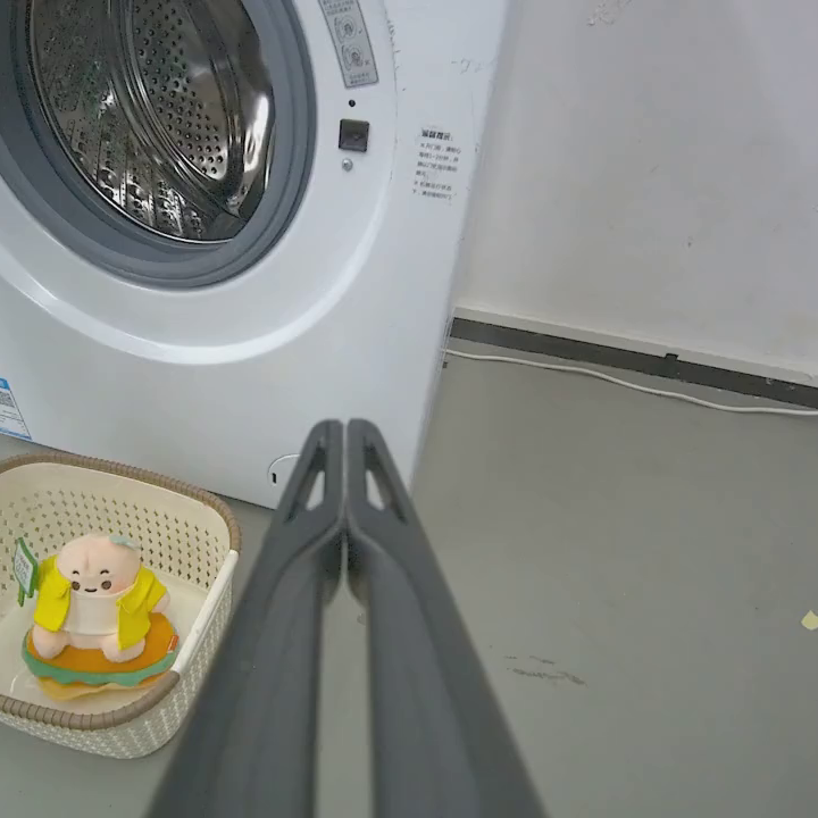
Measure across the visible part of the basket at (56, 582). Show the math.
Actual span ≈ 25.7 cm
Opposite edges: (1, 722), (105, 461)
Apparent span = √((105 − 1)² + (722 − 461)²) = 281 px
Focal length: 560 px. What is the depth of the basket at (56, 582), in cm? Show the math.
Depth = focal length × actual span ÷ apparent span = 560 × 25.7 ÷ 281 = 51.2 cm
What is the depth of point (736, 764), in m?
0.522
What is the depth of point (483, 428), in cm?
88.9
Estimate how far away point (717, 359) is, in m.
0.950
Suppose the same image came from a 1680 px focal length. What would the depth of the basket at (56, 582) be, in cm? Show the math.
Depth = focal length × actual span ÷ apparent span = 1680 × 25.7 ÷ 281 = 153.7 cm
